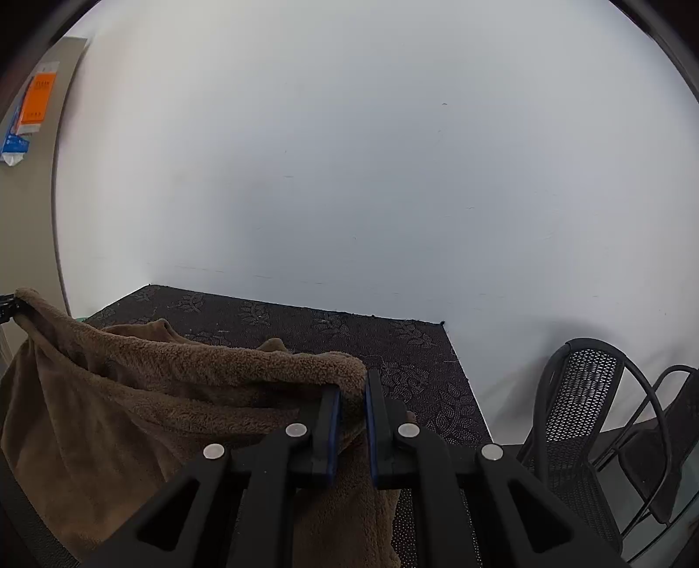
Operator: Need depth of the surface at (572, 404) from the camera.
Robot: 490 mm
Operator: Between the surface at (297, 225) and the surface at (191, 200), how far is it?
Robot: 277 mm
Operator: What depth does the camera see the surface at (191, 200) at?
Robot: 514 mm
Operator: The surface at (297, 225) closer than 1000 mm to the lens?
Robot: yes
